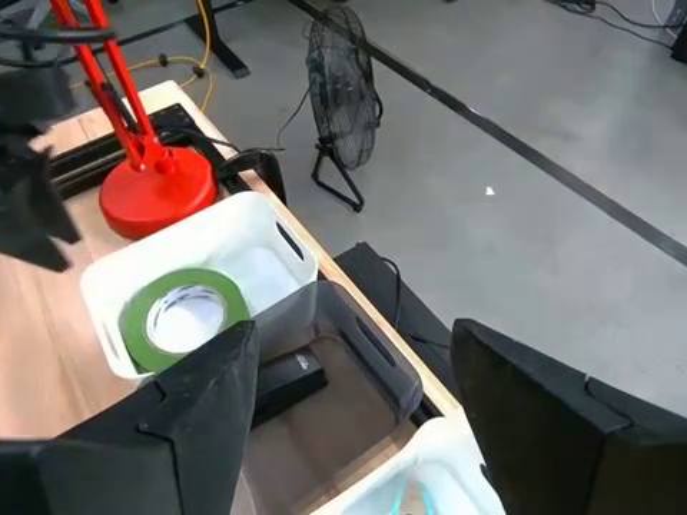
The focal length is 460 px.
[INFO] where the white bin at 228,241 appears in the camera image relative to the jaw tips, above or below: Above.
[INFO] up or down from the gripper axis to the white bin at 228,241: Down.
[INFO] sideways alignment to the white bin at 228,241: Left 4.4 in.
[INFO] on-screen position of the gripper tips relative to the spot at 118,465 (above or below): Above.
